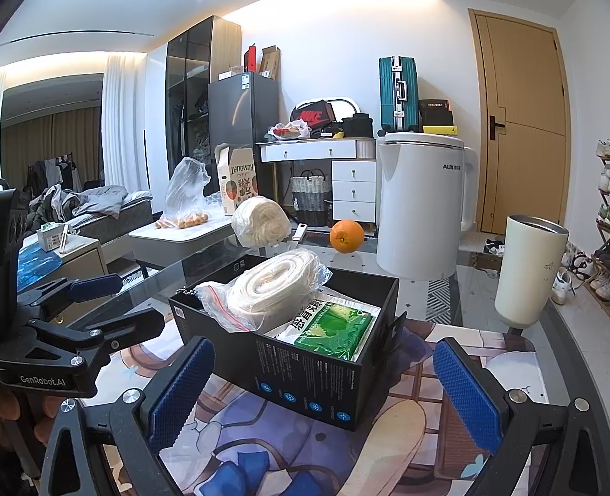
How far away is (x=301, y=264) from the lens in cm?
22.0

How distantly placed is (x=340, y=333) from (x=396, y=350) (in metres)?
0.097

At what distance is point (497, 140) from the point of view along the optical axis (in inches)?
66.37

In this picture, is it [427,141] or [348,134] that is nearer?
[427,141]

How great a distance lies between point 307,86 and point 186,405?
8.871ft

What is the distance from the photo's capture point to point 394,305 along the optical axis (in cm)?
22.3

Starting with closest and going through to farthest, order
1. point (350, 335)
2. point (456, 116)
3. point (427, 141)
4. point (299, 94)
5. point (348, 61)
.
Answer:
point (350, 335) < point (427, 141) < point (456, 116) < point (348, 61) < point (299, 94)

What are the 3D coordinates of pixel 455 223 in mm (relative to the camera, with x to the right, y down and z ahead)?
(232, -40, 363)

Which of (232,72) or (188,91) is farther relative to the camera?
(188,91)

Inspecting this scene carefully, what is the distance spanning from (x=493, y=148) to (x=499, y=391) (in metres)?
2.442

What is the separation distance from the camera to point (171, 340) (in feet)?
0.876

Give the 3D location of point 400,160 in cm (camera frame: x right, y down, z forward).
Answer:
(13.5, -12.9, 35.2)

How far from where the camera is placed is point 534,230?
19.8cm

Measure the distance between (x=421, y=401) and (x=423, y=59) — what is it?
8.215ft

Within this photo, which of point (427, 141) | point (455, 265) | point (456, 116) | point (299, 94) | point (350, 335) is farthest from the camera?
point (299, 94)

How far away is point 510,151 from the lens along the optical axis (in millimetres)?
1660

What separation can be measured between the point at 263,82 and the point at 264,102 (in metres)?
0.210

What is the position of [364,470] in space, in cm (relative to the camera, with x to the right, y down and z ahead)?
(3.6, 14.5, 12.6)

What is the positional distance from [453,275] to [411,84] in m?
1.741

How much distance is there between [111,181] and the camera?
273.8cm

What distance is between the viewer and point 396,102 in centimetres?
162.1

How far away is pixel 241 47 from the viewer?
2.307m

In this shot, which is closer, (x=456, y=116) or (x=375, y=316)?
(x=375, y=316)
